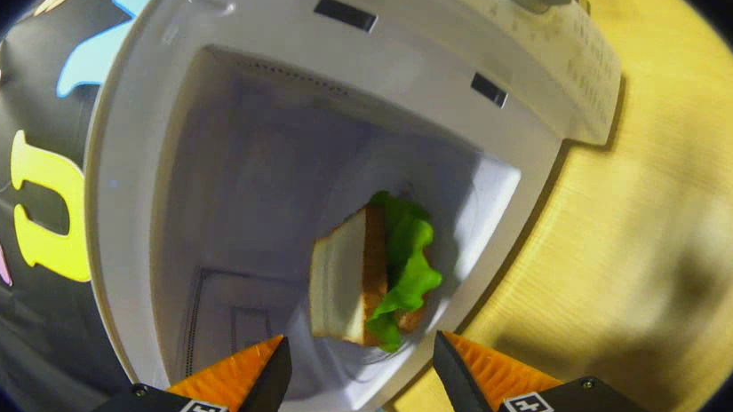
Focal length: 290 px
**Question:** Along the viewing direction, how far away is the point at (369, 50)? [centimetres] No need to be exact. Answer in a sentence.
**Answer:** It's about 9 centimeters away.

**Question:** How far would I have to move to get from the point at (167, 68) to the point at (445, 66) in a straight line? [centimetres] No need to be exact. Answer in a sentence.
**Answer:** I'd say 10 centimeters.

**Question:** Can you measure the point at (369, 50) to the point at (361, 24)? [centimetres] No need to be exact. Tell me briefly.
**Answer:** Looks like 1 centimeter.

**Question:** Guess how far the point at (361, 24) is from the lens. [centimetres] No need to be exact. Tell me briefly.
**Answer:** 8 centimeters from the camera.

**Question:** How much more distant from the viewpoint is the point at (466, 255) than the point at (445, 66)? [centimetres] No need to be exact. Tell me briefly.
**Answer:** 8 centimeters farther.

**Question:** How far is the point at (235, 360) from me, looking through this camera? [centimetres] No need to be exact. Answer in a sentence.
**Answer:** I'd estimate 10 centimeters.

